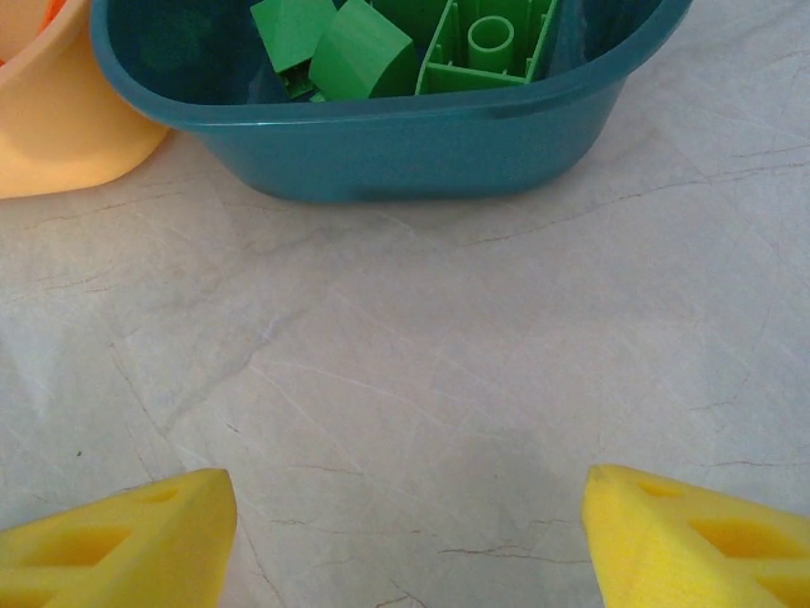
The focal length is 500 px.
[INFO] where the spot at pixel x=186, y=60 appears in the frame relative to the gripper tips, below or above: Above.
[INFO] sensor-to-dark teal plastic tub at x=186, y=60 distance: 173 mm.
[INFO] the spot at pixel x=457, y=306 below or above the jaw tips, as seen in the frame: Above.
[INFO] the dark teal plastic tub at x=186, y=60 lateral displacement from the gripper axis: Left: 77 mm.
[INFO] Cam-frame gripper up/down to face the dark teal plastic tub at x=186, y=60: Up.
